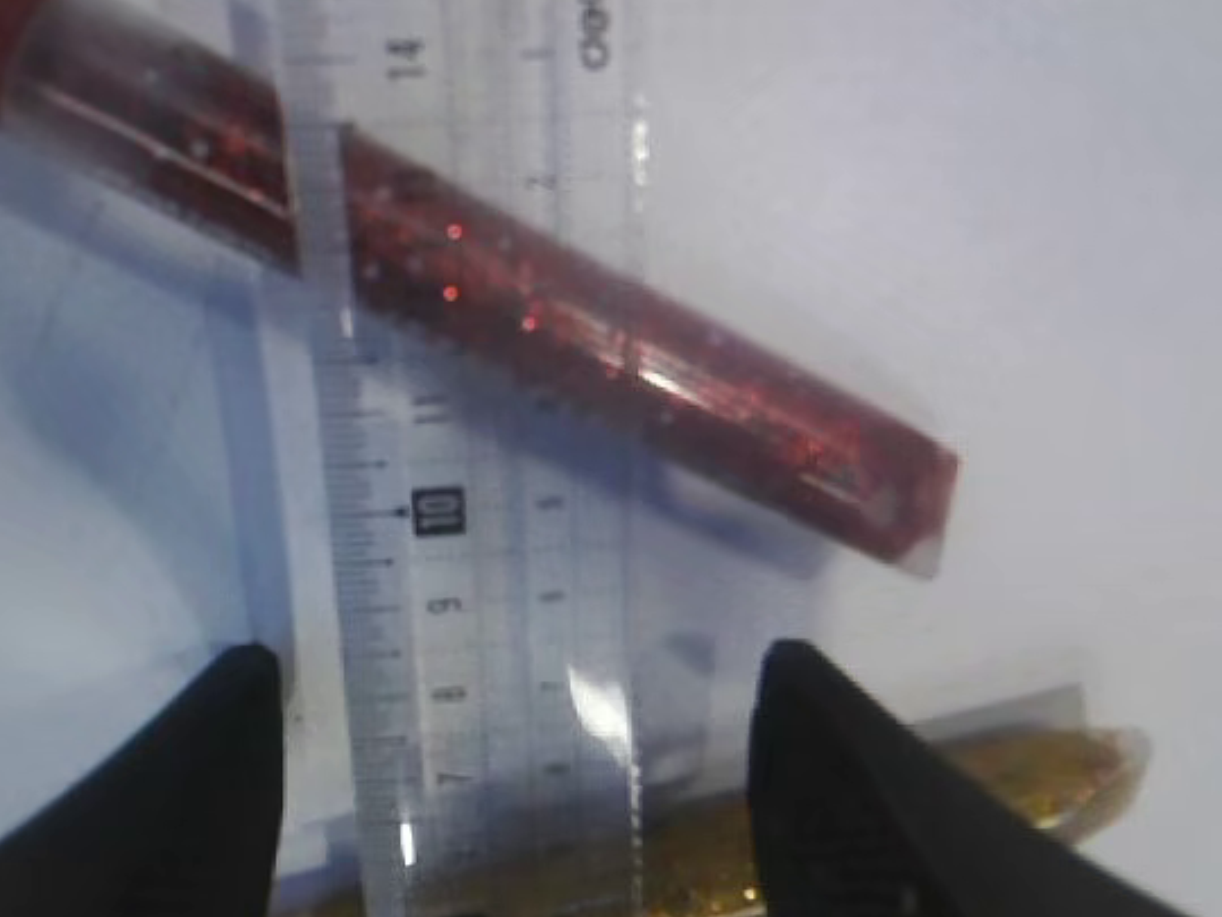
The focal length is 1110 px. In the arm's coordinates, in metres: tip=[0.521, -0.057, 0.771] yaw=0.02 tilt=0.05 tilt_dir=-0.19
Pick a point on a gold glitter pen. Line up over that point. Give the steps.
Gold glitter pen: at (680, 884)
Where the gripper would land: (520, 720)
Offset right in the picture ~ 0.018 m
Offset up in the picture ~ -0.018 m
Picture right, in the arm's axes = (cos(yaw), sin(yaw)) = (cos(0.02), sin(0.02)) = (1.000, 0.020)
Picture up, in the arm's axes = (-sin(yaw), cos(yaw)) = (-0.020, 1.000)
Move = offset right * picture right + offset up * picture up = 0.018 * (1.000, 0.020) + (-0.018) * (-0.020, 1.000) = (0.018, -0.018) m
Target = tip + move = (0.521, -0.057) + (0.018, -0.018) = (0.539, -0.075) m
Length of the move = sqrt(0.018**2 + (-0.018)**2) = 0.025 m
Already lined up (within 0.02 m)? 0.025 >= 0.02, so no
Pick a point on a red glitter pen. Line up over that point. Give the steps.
Red glitter pen: at (521, 318)
Where the gripper would land: (520, 720)
Offset right in the picture ~ 0.000 m
Offset up in the picture ~ 0.046 m
Picture right, in the arm's axes = (cos(yaw), sin(yaw)) = (cos(0.02), sin(0.02)) = (1.000, 0.020)
Picture up, in the arm's axes = (-sin(yaw), cos(yaw)) = (-0.020, 1.000)
Move = offset right * picture right + offset up * picture up = 0.000 * (1.000, 0.020) + 0.046 * (-0.020, 1.000) = (-0.001, 0.046) m
Target = tip + move = (0.521, -0.057) + (-0.001, 0.046) = (0.520, -0.011) m
Length of the move = sqrt((-0.001)**2 + 0.046**2) = 0.046 m
Already lined up (within 0.02 m)? 0.046 >= 0.02, so no
